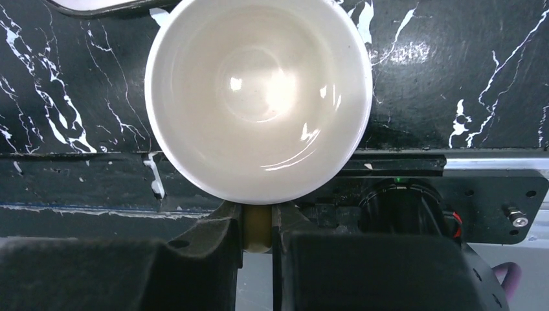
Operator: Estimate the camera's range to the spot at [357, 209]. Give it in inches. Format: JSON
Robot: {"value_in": 9.7}
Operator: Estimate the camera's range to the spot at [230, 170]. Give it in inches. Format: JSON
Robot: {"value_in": 4.5}
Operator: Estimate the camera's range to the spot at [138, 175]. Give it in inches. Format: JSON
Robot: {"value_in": 11.0}
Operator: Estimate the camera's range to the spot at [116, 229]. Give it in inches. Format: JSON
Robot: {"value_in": 13.0}
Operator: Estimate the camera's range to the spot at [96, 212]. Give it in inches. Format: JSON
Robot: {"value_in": 12.6}
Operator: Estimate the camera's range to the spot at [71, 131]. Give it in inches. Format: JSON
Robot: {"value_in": 10.4}
